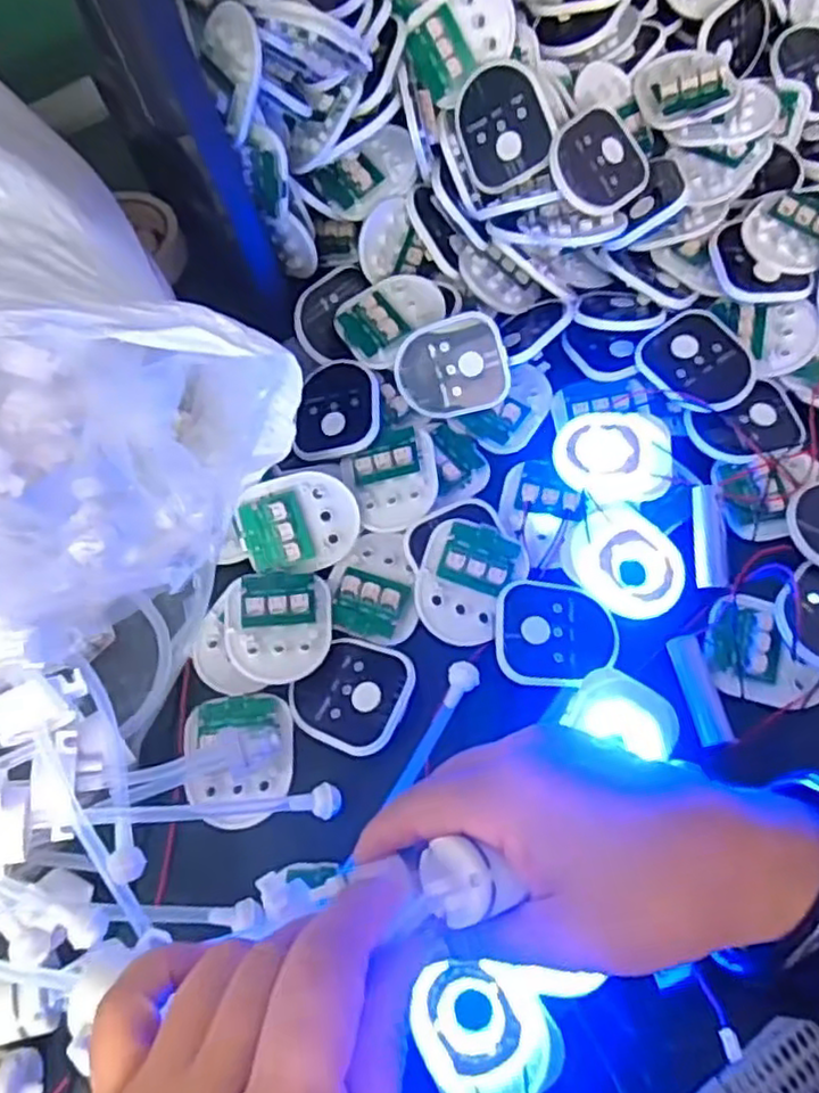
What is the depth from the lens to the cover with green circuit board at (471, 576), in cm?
36.5
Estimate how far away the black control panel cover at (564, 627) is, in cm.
35.4
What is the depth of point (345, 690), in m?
0.349
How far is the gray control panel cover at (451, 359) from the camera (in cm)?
40.4
